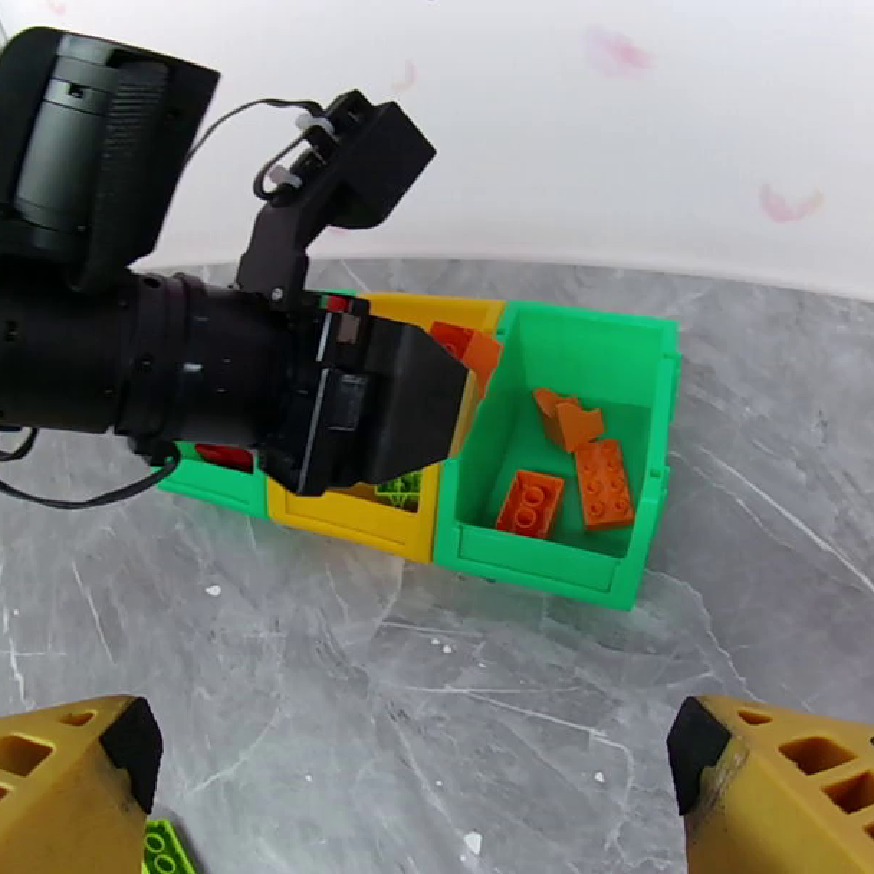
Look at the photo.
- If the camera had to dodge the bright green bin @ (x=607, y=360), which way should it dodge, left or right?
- left
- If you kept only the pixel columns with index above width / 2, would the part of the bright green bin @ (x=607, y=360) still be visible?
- yes
